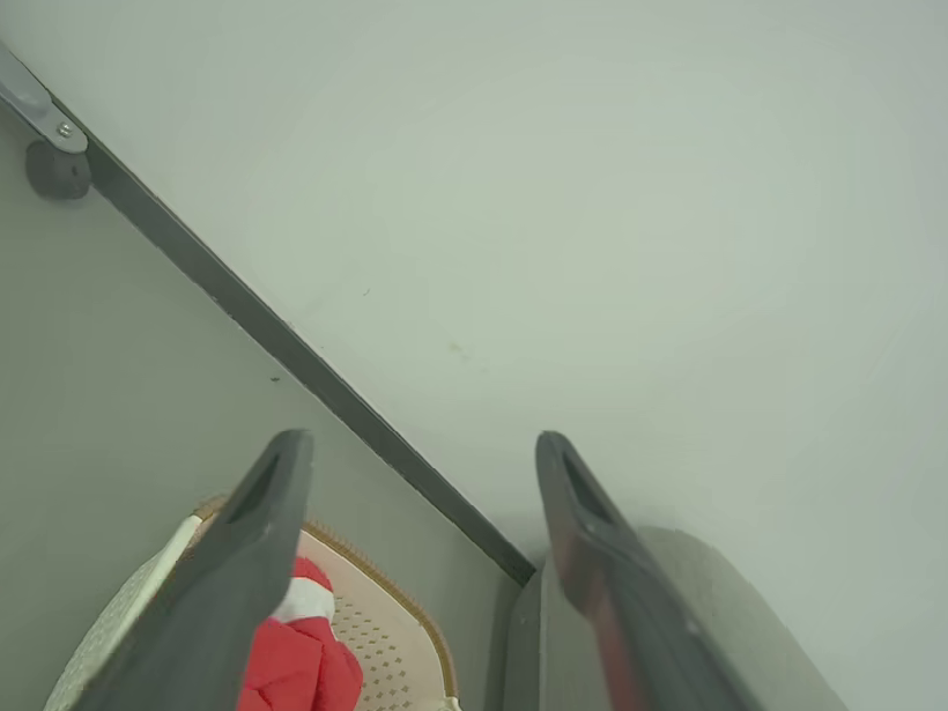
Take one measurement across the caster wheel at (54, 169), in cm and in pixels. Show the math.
Real span ≈ 6.5 cm
Opposite edges: (26, 169), (89, 169)
Span in pixels = 89 - 26 = 63 px
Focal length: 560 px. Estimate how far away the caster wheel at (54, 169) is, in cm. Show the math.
Depth = focal length · real span / span in pixels = 560 · 6.5 / 63 = 57.8 cm
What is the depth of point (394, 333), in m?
0.685
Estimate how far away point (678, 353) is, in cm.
63.1
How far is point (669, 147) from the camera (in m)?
0.509
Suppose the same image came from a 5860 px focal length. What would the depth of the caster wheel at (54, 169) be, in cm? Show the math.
Depth = focal length · real span / span in pixels = 5860 · 6.5 / 63 = 604.6 cm
